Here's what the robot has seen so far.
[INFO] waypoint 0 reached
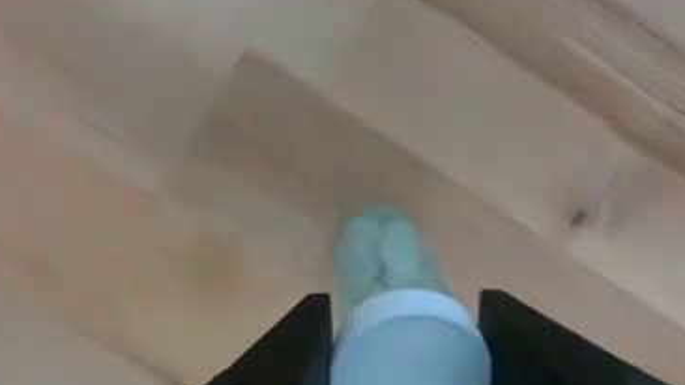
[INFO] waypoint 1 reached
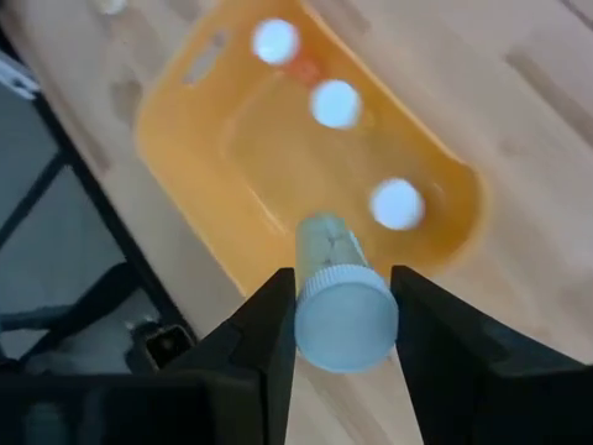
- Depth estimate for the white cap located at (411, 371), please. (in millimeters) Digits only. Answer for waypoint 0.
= 97
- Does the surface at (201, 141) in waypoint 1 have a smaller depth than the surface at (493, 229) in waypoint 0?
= Nope.
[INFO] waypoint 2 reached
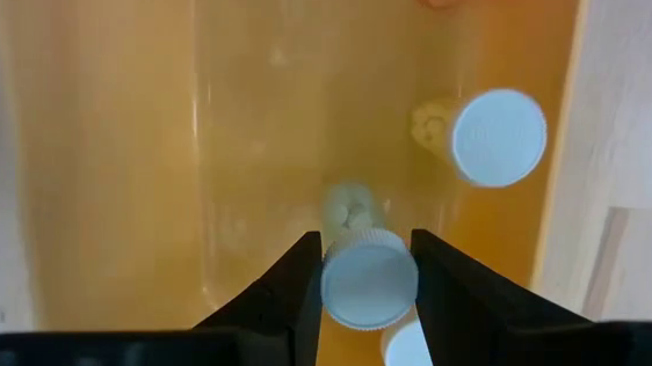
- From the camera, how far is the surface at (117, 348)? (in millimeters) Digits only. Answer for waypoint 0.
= 173
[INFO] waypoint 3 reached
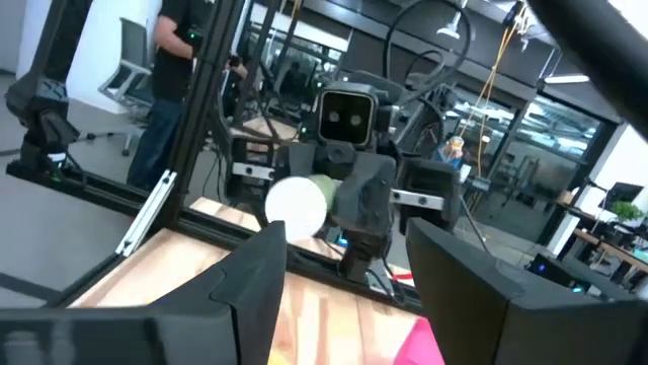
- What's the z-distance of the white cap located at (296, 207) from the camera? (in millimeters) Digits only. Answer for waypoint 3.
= 146
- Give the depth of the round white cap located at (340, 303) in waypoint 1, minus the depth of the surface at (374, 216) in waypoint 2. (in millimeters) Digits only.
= -71
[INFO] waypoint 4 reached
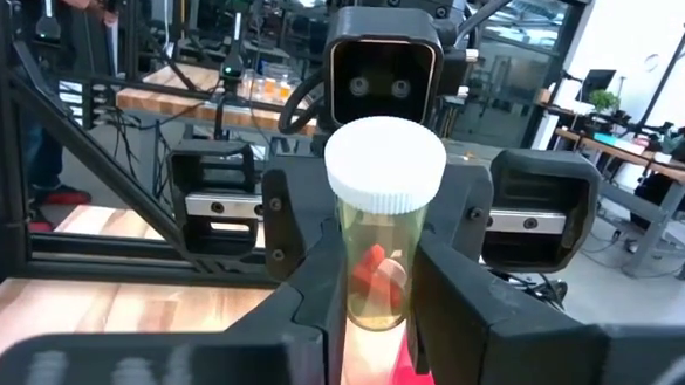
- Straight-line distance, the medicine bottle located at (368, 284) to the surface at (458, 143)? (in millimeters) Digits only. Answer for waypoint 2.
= 44
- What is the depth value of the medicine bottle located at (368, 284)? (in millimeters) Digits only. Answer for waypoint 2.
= 96
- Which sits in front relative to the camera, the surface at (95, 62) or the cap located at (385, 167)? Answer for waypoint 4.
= cap located at (385, 167)
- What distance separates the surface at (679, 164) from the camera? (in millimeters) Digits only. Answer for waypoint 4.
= 2648
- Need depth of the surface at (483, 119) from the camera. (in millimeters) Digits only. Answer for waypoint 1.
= 253
